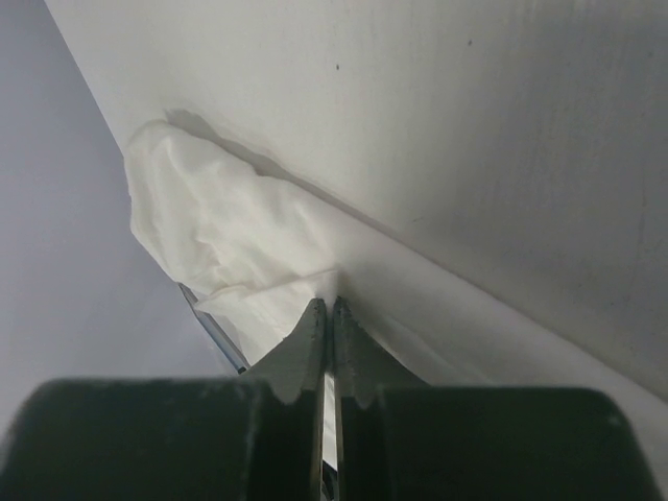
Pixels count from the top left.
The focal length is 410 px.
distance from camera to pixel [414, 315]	0.123 m.
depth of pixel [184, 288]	0.686 m.
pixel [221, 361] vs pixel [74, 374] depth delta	0.149 m.
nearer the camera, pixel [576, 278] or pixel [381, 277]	Pixel [576, 278].
